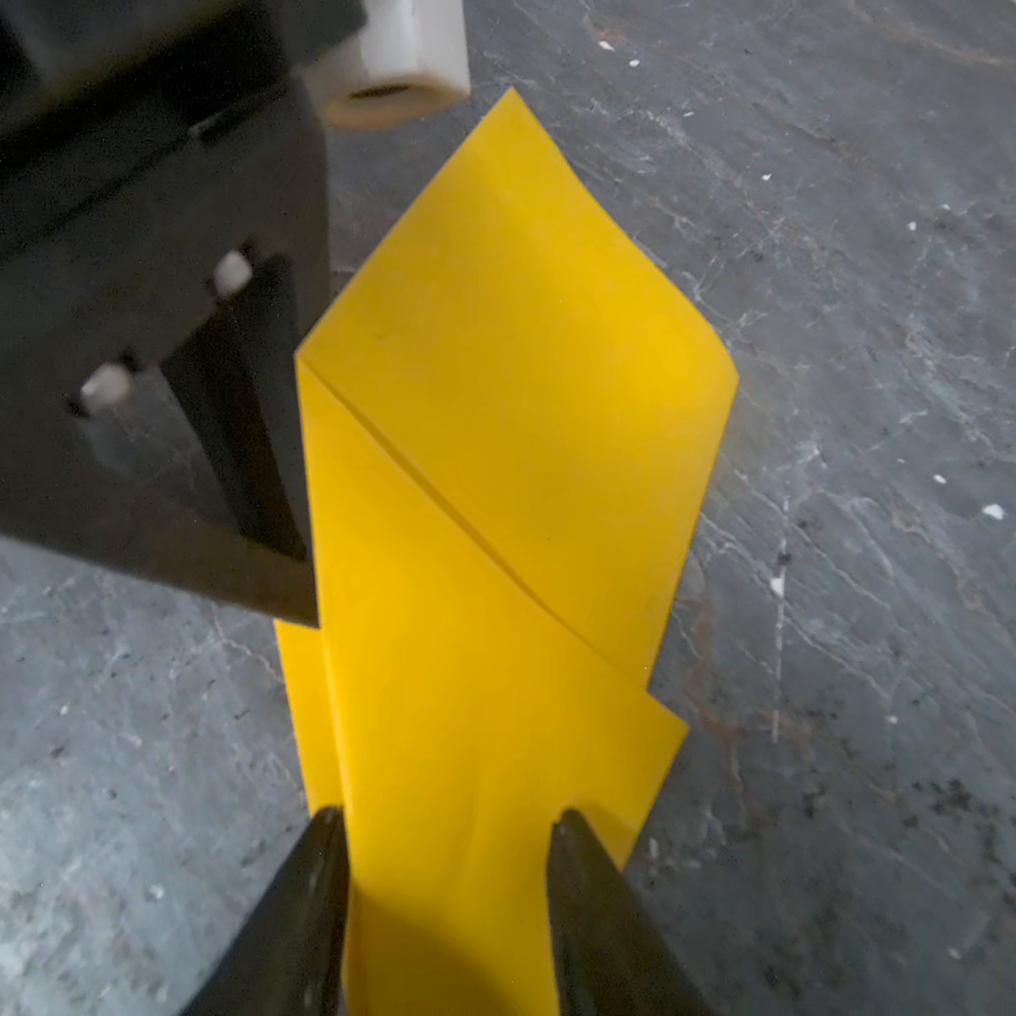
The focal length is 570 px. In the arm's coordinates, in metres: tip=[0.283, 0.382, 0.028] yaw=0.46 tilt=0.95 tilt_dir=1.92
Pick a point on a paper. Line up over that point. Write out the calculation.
Paper: pixel (510, 396)
Going straight down, the gripper lands at: (444, 834)
Gap right in the picture: about 0.012 m
Gap up in the picture: about 0.077 m
Picture right, in the arm's axes = (cos(yaw), sin(yaw)) = (cos(0.46), sin(0.46)) = (0.896, 0.444)
Picture up, in the arm's axes = (-sin(yaw), cos(yaw)) = (-0.444, 0.896)
Move = gap right * picture right + gap up * picture up = 0.012 * (0.896, 0.444) + 0.077 * (-0.444, 0.896) = (-0.023, 0.074) m
Goal = tip + move = (0.283, 0.382) + (-0.023, 0.074) = (0.260, 0.456) m
Length of the move = sqrt((-0.023)^2 + 0.074^2) = 0.077 m
Lined up before the move (within 0.02 m)? 0.077 >= 0.02, so no
